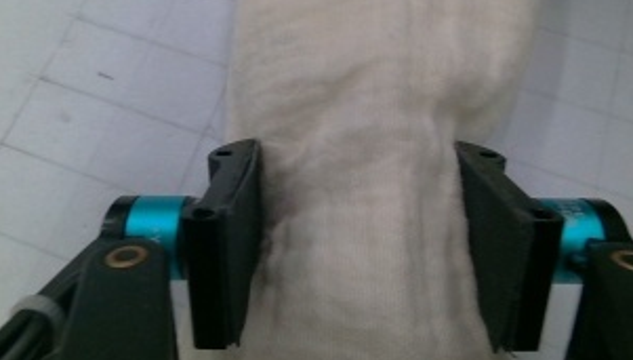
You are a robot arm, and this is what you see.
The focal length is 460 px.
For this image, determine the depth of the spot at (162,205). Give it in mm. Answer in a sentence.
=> The spot at (162,205) sits 74 millimetres from the camera.
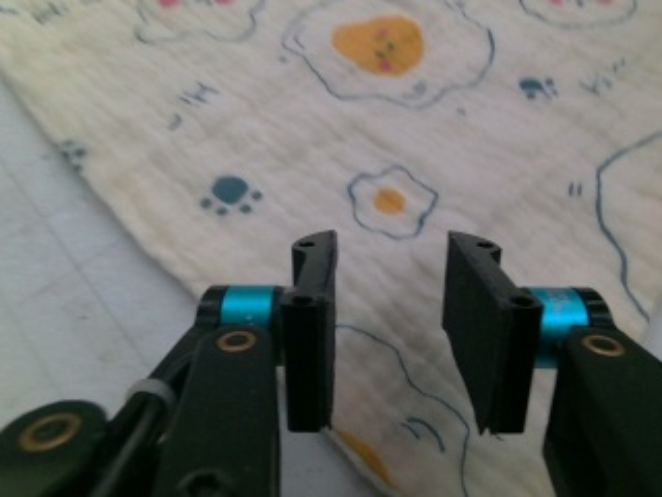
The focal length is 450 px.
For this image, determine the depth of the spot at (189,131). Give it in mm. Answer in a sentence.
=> The spot at (189,131) sits 161 millimetres from the camera.
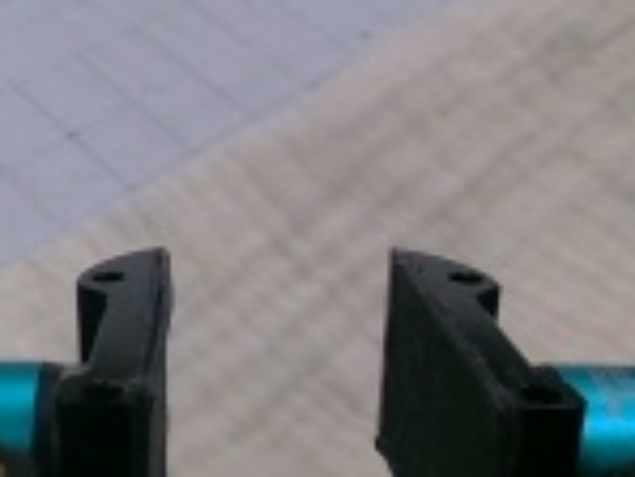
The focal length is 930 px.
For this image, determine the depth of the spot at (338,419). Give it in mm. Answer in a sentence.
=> The spot at (338,419) sits 182 millimetres from the camera.
